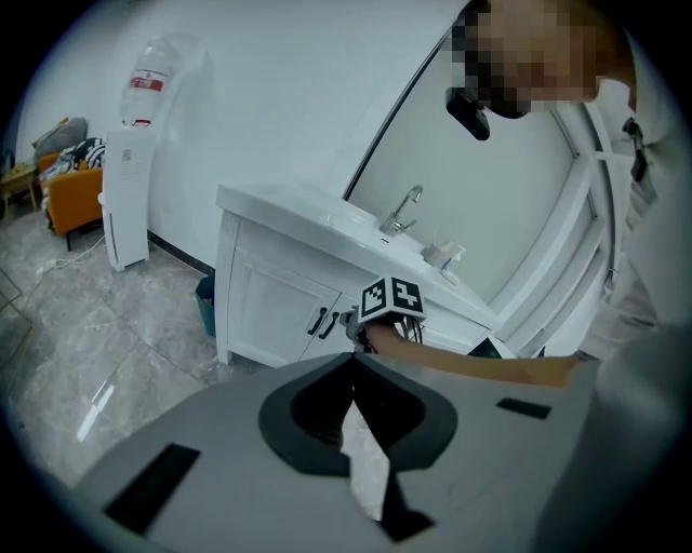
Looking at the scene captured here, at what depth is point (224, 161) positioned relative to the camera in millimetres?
615

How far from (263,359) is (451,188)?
4.334 ft

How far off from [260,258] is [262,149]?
649 millimetres

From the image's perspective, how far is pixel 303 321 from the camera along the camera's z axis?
1.530 ft

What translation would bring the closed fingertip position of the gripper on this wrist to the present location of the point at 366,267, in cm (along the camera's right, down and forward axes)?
(2.7, -7.3, 23.6)

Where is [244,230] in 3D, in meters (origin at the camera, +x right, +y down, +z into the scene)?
(-0.237, -0.104, 0.324)

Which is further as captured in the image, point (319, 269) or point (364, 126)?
point (364, 126)

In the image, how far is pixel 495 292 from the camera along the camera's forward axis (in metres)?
1.210

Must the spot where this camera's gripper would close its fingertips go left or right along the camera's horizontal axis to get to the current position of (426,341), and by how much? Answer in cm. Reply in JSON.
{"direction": "right", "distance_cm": 25.2}

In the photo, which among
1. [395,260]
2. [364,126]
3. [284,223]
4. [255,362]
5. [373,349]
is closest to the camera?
[373,349]

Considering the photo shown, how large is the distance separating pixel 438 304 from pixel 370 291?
0.269 m

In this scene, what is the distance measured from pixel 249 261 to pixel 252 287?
0.264 feet

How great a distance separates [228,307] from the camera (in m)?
0.439

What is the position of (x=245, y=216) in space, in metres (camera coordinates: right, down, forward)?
(-0.203, -0.118, 0.277)

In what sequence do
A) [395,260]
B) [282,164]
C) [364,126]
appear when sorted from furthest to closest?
[282,164] > [364,126] > [395,260]

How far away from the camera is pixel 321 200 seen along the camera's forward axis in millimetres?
702

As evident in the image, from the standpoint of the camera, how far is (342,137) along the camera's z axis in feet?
1.950

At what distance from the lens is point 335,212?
70.5cm

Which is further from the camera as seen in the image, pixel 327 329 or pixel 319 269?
pixel 327 329

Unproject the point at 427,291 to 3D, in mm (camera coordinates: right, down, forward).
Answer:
(197, 38, 389)

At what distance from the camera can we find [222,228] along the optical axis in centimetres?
31.6

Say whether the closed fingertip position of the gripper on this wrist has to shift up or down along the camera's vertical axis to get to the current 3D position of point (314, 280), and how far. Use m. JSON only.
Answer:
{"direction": "up", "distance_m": 0.044}

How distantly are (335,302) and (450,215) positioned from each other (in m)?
0.941

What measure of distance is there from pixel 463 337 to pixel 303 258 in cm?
62.0

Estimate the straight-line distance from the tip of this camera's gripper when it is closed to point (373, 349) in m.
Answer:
0.141

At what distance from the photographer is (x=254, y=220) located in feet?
0.930
